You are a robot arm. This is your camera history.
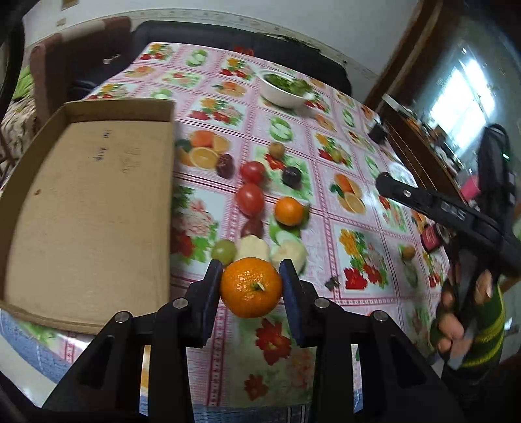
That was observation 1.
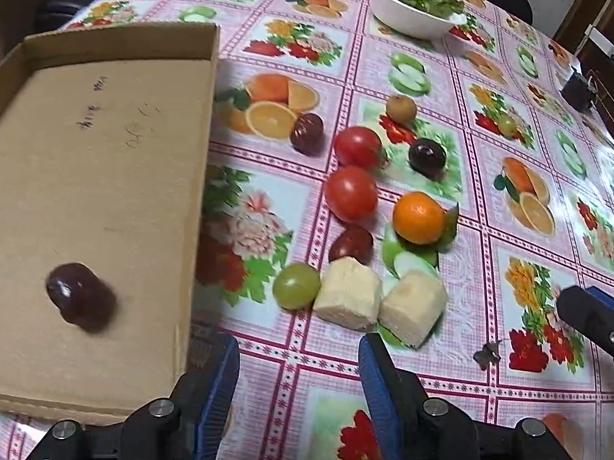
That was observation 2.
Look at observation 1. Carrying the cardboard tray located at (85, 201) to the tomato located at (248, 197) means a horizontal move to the right in the frame.
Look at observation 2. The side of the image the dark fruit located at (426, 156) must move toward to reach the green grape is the left.
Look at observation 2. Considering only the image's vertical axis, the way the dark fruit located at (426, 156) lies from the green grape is up.
